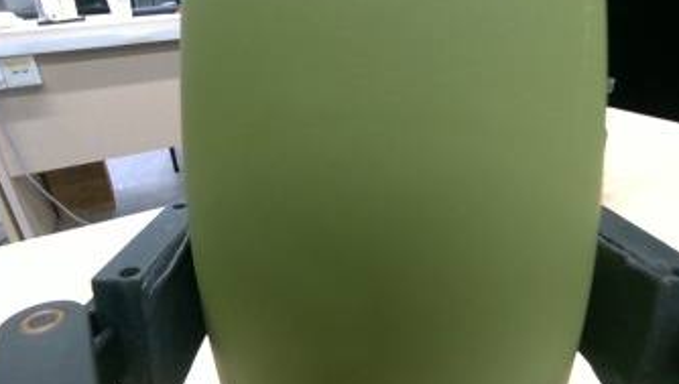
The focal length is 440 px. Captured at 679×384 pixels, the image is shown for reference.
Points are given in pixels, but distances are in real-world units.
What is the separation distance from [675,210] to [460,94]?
1.422 ft

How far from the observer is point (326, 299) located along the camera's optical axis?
0.199 ft

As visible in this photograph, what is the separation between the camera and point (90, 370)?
2.13 inches

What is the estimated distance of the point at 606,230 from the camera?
79mm

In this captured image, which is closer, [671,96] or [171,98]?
[671,96]

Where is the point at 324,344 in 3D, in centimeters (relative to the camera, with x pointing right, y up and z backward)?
(-0.2, -2.2, -6.3)

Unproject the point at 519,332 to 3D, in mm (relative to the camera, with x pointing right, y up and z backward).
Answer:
(26, -20, -63)

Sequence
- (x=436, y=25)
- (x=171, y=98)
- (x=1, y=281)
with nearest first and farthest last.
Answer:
(x=436, y=25)
(x=1, y=281)
(x=171, y=98)

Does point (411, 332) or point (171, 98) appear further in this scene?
point (171, 98)

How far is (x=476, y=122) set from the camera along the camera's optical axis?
0.053 m

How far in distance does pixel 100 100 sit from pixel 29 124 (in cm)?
21.2

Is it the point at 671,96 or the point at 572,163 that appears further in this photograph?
the point at 671,96

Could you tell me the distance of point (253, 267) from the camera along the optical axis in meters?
0.063

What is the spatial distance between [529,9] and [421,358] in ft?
0.155

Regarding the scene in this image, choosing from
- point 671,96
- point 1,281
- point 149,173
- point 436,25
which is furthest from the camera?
point 149,173

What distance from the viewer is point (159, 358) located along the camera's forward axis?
7.0 cm

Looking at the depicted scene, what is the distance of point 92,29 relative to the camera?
1.285m

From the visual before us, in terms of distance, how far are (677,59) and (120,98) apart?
148.4 cm

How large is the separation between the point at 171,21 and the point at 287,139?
153.6cm

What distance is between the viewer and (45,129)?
1347mm

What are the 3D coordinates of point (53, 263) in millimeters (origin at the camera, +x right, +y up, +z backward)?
(-227, -57, -352)

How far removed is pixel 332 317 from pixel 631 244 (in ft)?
0.175

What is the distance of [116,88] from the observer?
1374 millimetres
